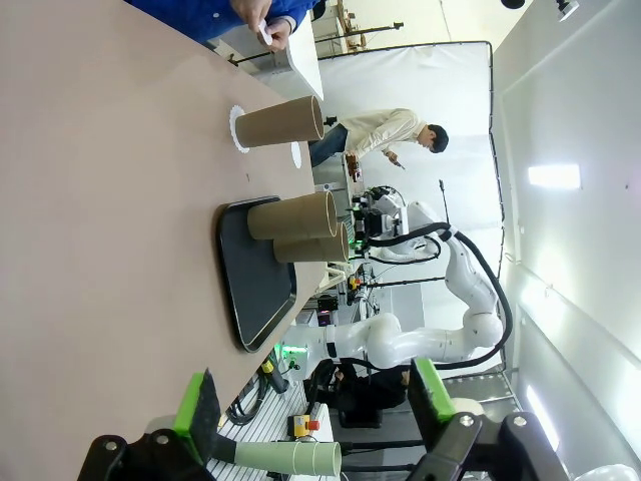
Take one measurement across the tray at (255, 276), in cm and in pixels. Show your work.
Real size ≈ 26.2 cm
Opposite edges: (243, 202), (270, 332)
Size in pixels = √((270 - 243)² + (332 - 202)²) = 133 px
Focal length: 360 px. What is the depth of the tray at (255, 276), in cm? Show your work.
Depth = focal length × real size / size in pixels = 360 × 26.2 / 133 = 70.9 cm
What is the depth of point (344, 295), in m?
2.623
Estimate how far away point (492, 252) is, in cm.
356.5
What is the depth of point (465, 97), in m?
2.929
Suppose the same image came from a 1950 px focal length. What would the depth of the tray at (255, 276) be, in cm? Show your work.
Depth = focal length × real size / size in pixels = 1950 × 26.2 / 133 = 384.1 cm
